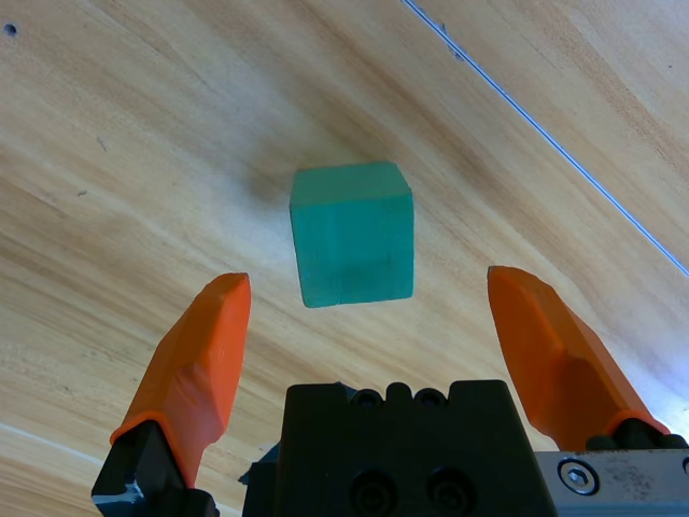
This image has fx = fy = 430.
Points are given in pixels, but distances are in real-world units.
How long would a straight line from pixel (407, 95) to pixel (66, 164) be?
Looks like 0.136 m.
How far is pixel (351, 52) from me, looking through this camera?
That's 0.152 m.
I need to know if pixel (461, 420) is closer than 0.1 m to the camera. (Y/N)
Y
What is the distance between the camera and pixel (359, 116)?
It's roughly 0.163 m from the lens.
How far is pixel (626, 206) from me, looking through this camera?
That's 0.188 m.
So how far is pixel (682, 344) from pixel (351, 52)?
Estimated: 0.232 m.
